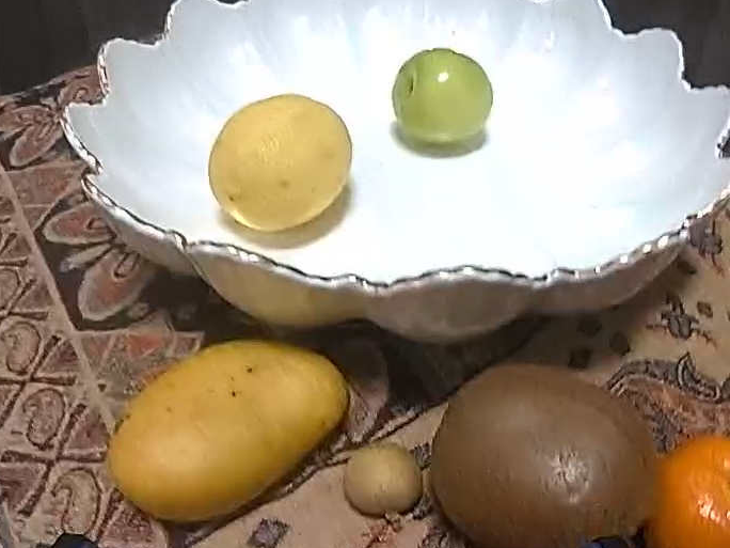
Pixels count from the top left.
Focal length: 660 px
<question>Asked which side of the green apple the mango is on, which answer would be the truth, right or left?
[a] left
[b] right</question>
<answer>a</answer>
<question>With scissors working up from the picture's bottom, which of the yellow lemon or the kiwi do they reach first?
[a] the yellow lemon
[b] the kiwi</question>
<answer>b</answer>
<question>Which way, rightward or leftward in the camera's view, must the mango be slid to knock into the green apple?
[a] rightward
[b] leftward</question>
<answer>a</answer>
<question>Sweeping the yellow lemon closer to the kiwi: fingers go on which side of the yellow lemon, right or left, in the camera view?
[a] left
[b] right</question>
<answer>a</answer>
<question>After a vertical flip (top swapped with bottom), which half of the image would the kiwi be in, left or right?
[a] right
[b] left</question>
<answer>a</answer>
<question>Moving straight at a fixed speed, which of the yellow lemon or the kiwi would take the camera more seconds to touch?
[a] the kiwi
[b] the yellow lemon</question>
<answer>b</answer>
